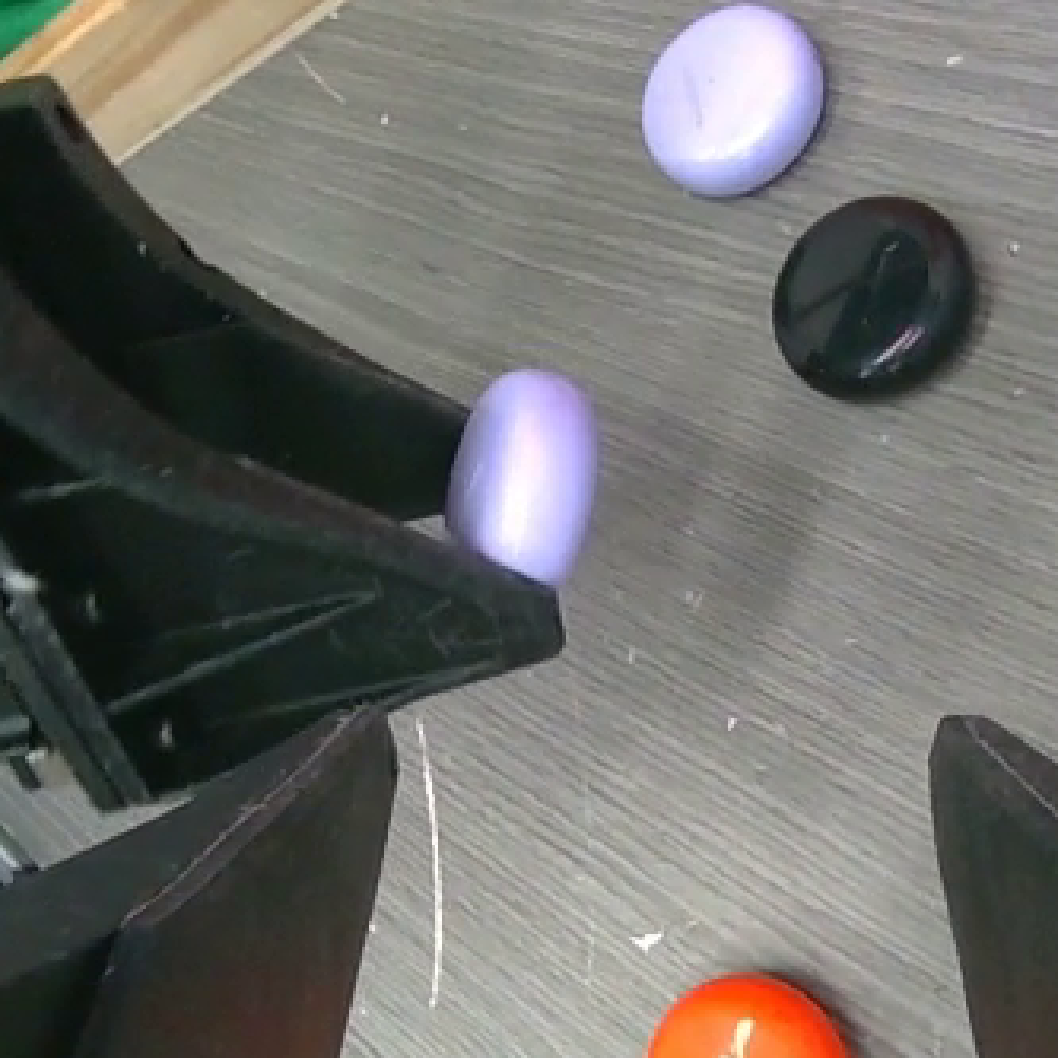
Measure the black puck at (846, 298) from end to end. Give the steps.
Actual span ≈ 4.7 cm
Opposite edges: (773, 298), (973, 298)
Span in the image = 973 - 773 = 200 px
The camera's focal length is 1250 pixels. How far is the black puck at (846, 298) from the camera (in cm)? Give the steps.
Depth = focal length * actual span / span in the image = 1250 * 4.7 / 200 = 29.4 cm
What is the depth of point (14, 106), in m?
0.211
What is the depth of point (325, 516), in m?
0.206
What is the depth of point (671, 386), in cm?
33.2
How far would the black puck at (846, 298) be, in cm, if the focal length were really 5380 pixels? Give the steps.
Depth = focal length * actual span / span in the image = 5380 * 4.7 / 200 = 126.4 cm
